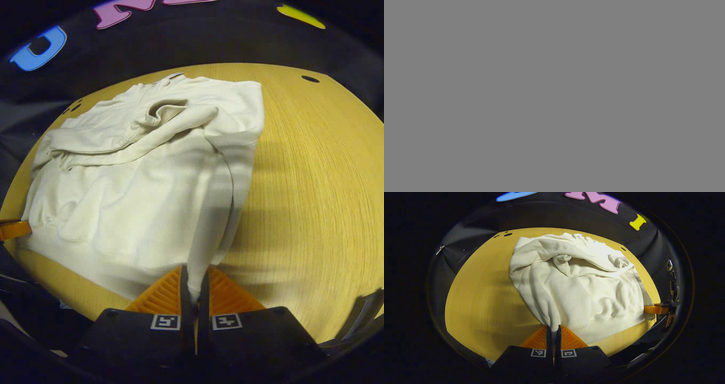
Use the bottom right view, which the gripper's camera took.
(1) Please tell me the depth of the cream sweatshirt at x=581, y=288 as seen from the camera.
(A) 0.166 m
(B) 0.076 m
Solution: A
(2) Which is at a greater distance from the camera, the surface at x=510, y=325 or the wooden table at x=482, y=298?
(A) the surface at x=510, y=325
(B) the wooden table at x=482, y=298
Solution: B
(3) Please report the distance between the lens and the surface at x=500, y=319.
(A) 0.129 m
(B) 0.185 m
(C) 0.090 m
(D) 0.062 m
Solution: A
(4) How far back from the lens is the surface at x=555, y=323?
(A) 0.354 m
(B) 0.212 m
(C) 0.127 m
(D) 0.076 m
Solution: C
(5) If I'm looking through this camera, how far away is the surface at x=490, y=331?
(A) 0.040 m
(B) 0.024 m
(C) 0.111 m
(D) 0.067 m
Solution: C
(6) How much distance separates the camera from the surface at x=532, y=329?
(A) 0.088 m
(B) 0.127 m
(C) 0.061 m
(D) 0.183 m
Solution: B
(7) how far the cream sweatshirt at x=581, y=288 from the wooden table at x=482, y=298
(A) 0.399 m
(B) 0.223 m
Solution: B
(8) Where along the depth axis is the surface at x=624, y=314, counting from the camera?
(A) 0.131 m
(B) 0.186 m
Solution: A
